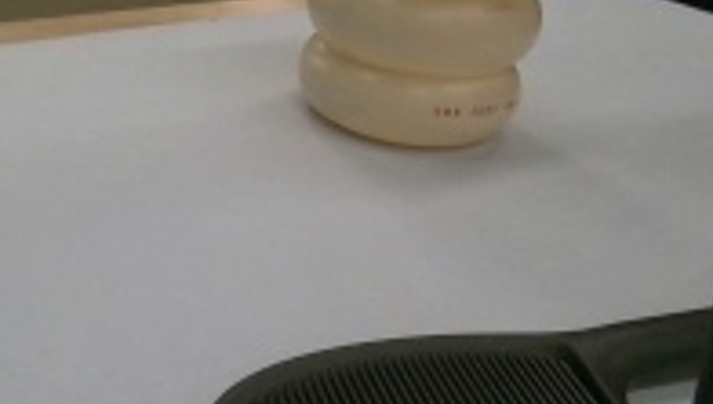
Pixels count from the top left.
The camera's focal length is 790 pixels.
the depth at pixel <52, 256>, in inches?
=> 9.7 in.
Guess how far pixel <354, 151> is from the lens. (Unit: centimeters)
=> 35.5 cm.
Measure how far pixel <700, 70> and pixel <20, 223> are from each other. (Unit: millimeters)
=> 436 mm.
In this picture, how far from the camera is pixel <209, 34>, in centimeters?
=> 47.0 cm.
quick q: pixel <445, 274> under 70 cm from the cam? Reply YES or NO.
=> YES.
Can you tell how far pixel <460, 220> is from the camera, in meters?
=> 0.313 m.
